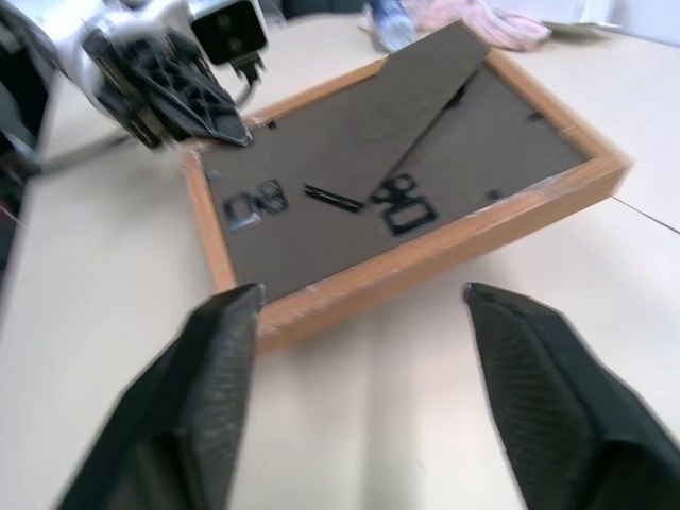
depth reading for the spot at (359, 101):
0.22 metres
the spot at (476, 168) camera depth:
0.18 metres
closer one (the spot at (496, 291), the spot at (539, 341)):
the spot at (539, 341)
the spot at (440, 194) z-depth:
0.18 metres
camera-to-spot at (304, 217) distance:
0.19 metres
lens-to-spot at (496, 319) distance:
0.08 metres
